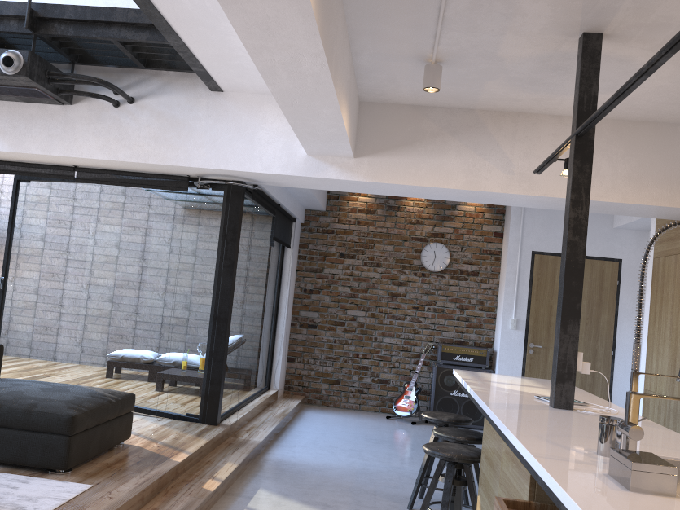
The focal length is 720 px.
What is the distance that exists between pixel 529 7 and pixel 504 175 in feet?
6.41

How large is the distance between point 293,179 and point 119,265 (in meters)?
1.92

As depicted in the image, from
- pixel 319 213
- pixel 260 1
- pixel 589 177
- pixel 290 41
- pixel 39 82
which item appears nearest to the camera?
pixel 260 1

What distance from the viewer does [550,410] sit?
361cm

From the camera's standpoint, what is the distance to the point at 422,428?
8.11 m

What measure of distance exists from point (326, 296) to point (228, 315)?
3143 mm

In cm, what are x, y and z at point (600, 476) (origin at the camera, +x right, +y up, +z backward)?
(77, -65, -216)

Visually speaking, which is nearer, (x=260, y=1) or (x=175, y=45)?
(x=260, y=1)

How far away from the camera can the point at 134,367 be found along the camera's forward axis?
632 centimetres

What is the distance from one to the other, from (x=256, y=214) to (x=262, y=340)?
165 centimetres

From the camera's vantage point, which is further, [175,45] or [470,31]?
[175,45]

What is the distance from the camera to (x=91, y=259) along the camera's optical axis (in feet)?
21.7

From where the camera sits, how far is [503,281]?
8.57 m

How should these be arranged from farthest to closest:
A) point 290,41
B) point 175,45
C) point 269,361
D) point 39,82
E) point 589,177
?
point 269,361 > point 39,82 > point 175,45 > point 589,177 > point 290,41

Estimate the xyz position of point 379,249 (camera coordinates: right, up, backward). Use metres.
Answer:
(0.50, 0.07, -9.04)

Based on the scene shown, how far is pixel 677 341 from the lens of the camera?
19.1 ft

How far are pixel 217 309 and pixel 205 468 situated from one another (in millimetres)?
1496

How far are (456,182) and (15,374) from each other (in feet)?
14.8

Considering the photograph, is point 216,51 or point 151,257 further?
point 151,257

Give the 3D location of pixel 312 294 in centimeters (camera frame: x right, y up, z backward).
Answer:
(-35, -50, -907)

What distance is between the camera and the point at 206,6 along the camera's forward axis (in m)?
3.94

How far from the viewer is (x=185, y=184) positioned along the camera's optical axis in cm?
607

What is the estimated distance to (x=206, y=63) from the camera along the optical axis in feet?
16.3
